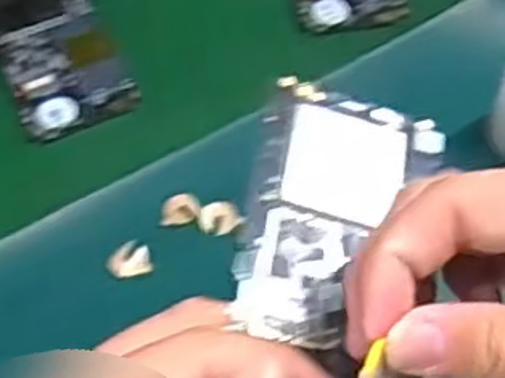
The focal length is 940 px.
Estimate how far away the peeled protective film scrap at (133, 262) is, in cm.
46.2
